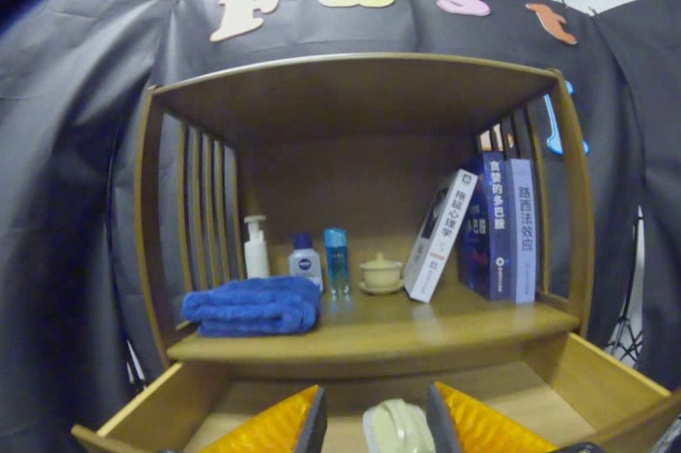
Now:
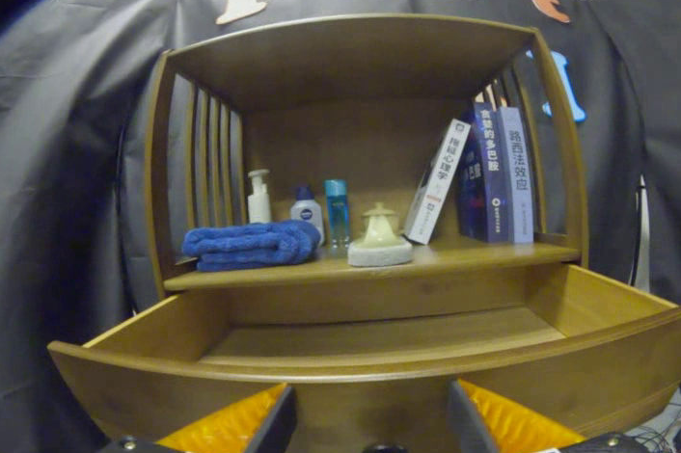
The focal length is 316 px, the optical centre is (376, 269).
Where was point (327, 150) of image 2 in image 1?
[325, 189]
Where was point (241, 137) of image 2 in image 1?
[236, 173]
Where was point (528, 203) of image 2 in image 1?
[532, 264]
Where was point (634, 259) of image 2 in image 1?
[627, 287]
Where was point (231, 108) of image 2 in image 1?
[225, 144]
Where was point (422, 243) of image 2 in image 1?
[424, 302]
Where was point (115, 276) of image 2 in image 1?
[109, 313]
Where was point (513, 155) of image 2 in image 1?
[521, 213]
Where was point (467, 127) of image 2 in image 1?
[474, 179]
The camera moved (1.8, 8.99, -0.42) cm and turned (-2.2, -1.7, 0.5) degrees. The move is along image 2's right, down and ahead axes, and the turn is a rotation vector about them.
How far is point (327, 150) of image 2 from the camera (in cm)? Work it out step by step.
In image 1: (325, 189)
Lens distortion: too large to triangulate
Depth: about 67.2 cm
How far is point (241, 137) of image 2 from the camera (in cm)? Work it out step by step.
In image 1: (236, 173)
Lens distortion: too large to triangulate
Depth: about 62.4 cm
